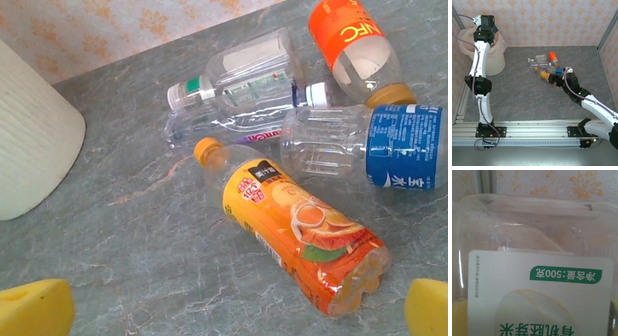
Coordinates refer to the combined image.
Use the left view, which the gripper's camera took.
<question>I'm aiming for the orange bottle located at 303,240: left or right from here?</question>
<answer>Right</answer>
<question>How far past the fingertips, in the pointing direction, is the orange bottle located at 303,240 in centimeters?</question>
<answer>About 11.4 cm</answer>
